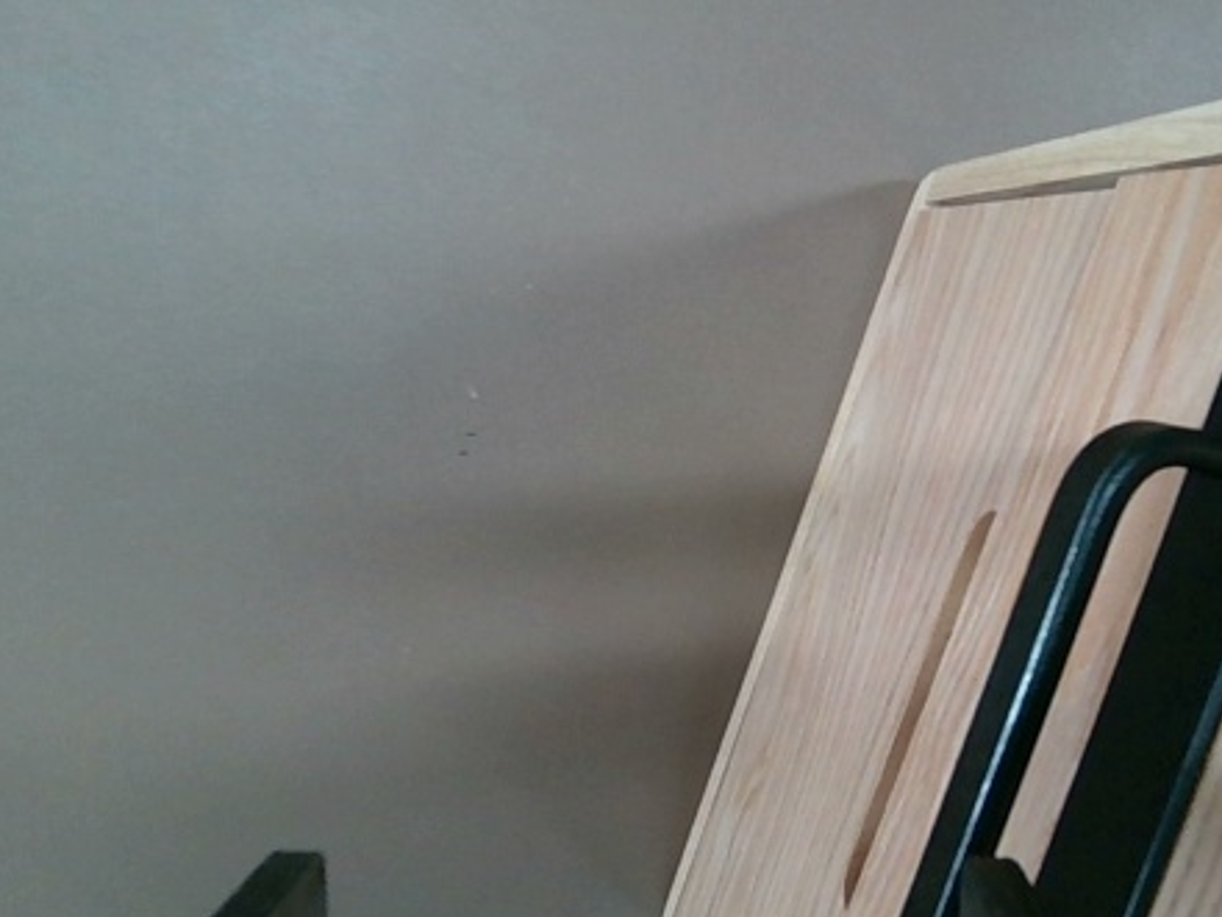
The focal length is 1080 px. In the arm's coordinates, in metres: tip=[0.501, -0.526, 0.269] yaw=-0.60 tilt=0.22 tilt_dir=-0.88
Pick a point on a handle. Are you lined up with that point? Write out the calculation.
Handle: at (1151, 601)
Spot straight below the gripper: (538, 459)
Gap right in the image ≈ 0.099 m
Gap up in the image ≈ 0.019 m, after correcting for the viewing angle (in raw pixels, the point is below the landing spot)
Image right, in the arm's axes = (cos(yaw), sin(yaw)) = (cos(-0.60), sin(-0.60)) = (0.825, -0.565)
Image up, in the arm's axes = (-sin(yaw), cos(yaw)) = (0.565, 0.825)
Move = gap right * image right + gap up * image up = 0.099 * (0.825, -0.565) + 0.019 * (0.565, 0.825) = (0.092, -0.040) m
Target = tip + move = (0.501, -0.526) + (0.092, -0.040) = (0.593, -0.566) m
Length of the move = sqrt(0.092^2 + (-0.040)^2) = 0.100 m
Lined up (within 0.02 m)? 0.100 >= 0.02, so no
